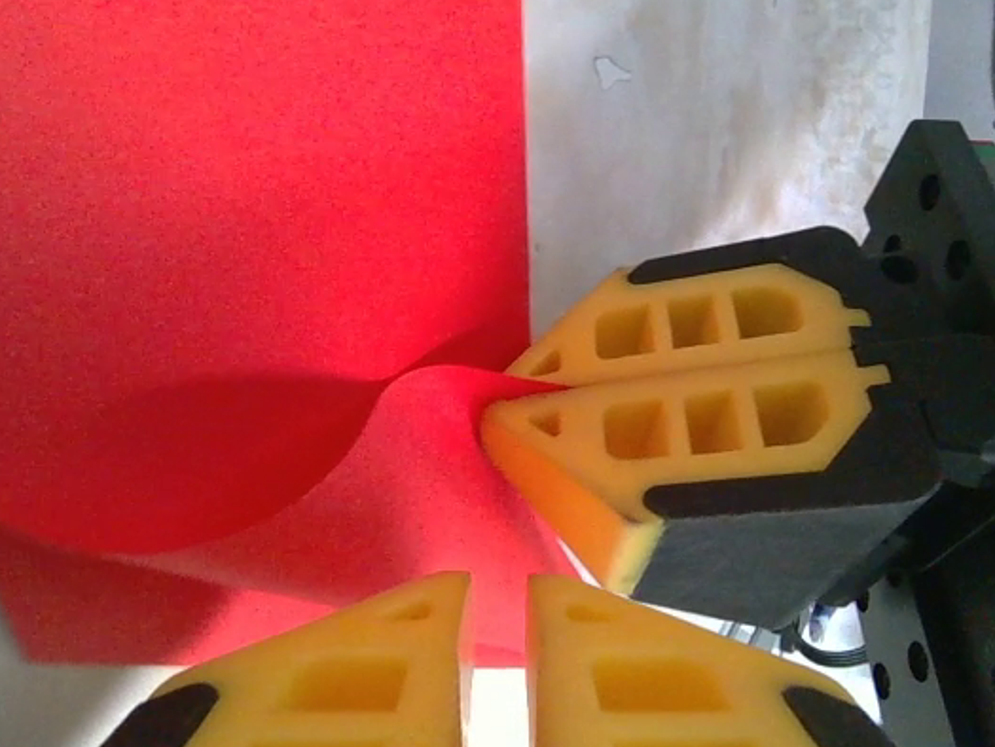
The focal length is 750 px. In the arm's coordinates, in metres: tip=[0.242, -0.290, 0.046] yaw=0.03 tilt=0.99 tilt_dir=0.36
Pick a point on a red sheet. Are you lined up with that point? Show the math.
Red sheet: at (213, 209)
Where the gripper would land, going straight down: (337, 548)
Offset right in the picture ≈ -0.016 m
Offset up in the picture ≈ 0.049 m
Picture right, in the arm's axes = (cos(yaw), sin(yaw)) = (cos(0.03), sin(0.03)) = (1.000, 0.030)
Picture up, in the arm's axes = (-sin(yaw), cos(yaw)) = (-0.030, 1.000)
Move = offset right · picture right + offset up · picture up = -0.016 · (1.000, 0.030) + 0.049 · (-0.030, 1.000) = (-0.017, 0.049) m
Goal = tip + move = (0.242, -0.290) + (-0.017, 0.049) = (0.225, -0.241) m
Length of the move = √((-0.017)² + 0.049²) = 0.052 m
Lined up (within 0.02 m)? 0.052 ≥ 0.02, so no
